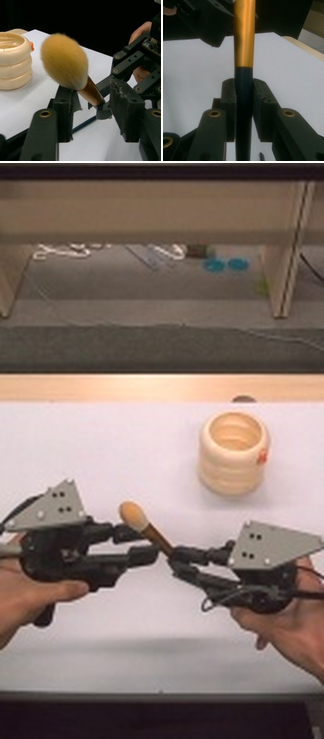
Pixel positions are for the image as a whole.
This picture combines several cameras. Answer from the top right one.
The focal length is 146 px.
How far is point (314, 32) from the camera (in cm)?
161.3
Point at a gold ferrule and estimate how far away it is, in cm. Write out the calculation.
Position in the image: (243, 37)
Opposite edges: (234, 33), (254, 33)
Apparent size = 254 - 234 = 20 px
Real size: about 1.2 cm
Distance = focal length * real size / apparent size = 146 * 1.2 / 20 = 8.8 cm
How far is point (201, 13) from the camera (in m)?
0.087
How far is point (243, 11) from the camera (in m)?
0.083
